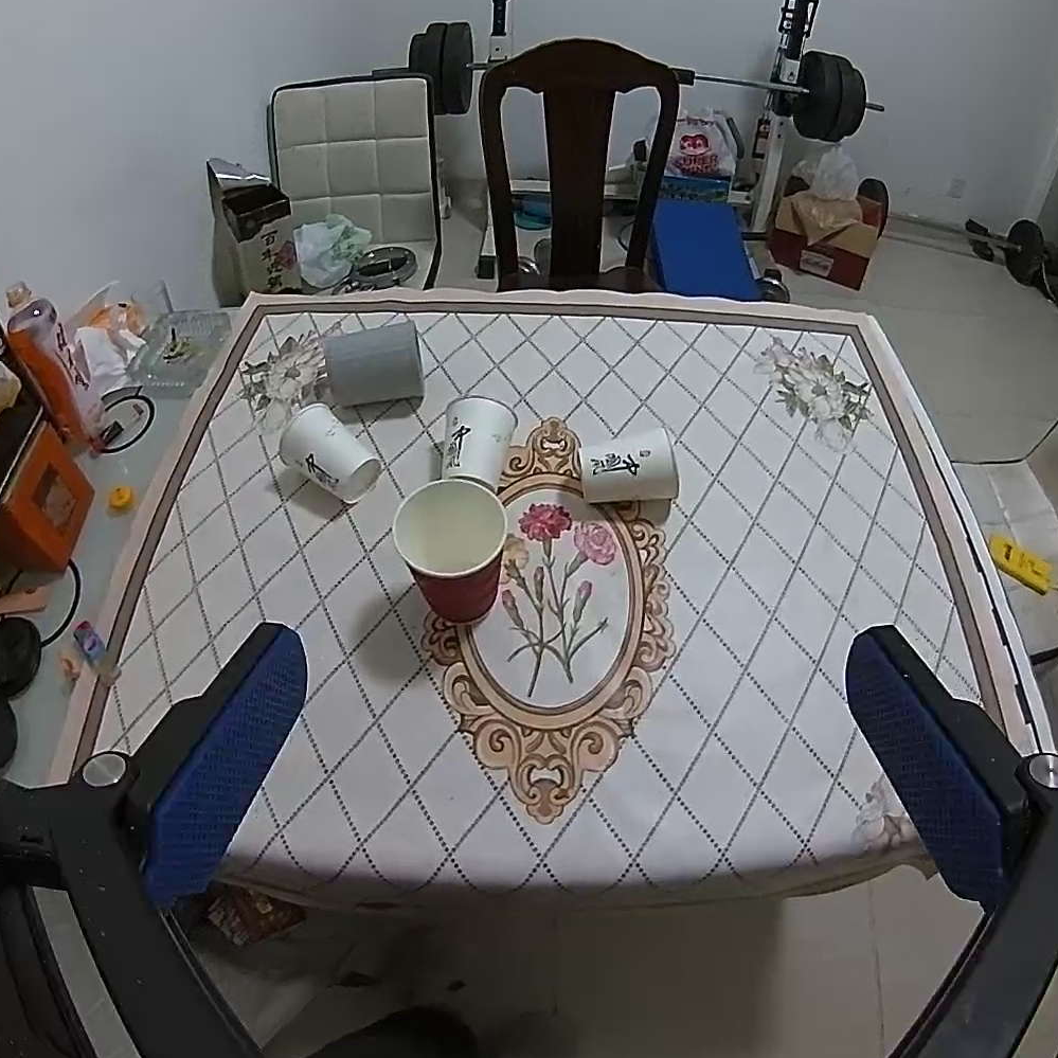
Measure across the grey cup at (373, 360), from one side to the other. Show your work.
Real span ≈ 8.2 cm
Edges: (370, 329), (377, 403)
Apparent span = √((377 - 370)² + (403 - 329)²) = 74 px
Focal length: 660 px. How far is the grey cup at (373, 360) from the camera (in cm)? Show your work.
Distance from the camera = focal length × real span / apparent span = 660 × 8.2 / 74 = 73.1 cm
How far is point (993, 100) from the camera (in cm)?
215.1
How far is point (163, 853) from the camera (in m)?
0.062
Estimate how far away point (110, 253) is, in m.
0.829
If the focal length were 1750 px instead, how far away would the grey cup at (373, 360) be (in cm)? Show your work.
Distance from the camera = focal length × real span / apparent span = 1750 × 8.2 / 74 = 193.9 cm
